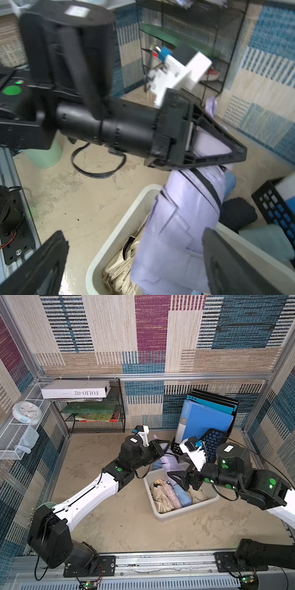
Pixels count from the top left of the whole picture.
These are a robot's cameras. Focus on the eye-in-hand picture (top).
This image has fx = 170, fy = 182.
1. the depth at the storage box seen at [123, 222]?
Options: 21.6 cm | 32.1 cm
32.1 cm
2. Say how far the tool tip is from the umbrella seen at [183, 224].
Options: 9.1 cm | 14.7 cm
9.1 cm
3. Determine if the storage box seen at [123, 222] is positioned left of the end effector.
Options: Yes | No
Yes
